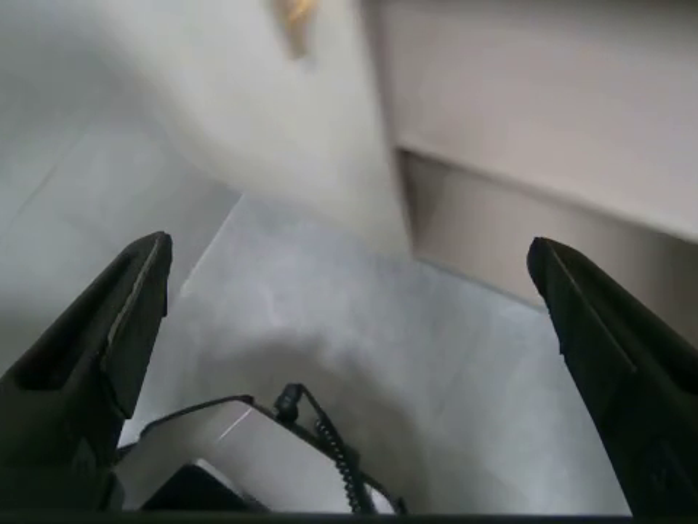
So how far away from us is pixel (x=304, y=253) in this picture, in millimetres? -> Maybe 933 mm.
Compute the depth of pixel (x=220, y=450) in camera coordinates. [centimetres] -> The depth is 70.0 cm.
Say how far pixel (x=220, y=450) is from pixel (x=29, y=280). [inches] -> ~15.0 in
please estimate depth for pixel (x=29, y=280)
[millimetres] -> That's 682 mm.
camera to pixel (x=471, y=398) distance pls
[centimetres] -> Roughly 78.1 cm from the viewpoint.
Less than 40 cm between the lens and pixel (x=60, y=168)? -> No.
